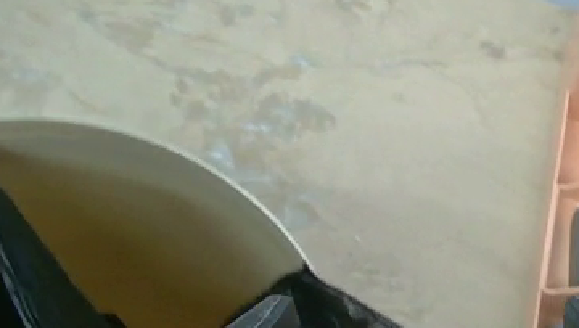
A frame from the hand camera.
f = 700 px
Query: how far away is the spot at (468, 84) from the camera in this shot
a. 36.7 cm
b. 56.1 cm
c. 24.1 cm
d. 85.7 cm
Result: b. 56.1 cm
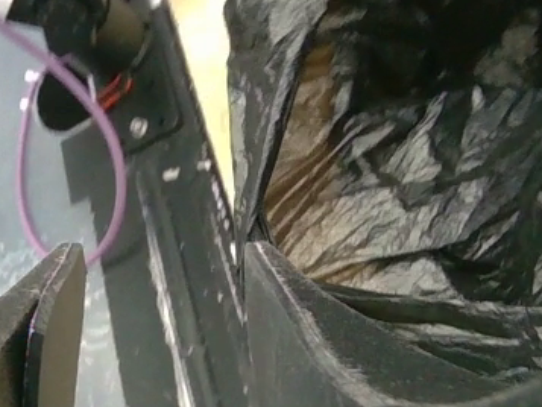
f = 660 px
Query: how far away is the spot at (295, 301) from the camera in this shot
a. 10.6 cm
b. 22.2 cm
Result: a. 10.6 cm
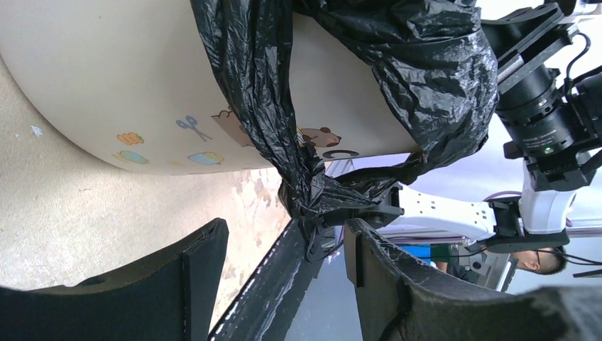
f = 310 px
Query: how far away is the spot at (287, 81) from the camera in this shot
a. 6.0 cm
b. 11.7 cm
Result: b. 11.7 cm
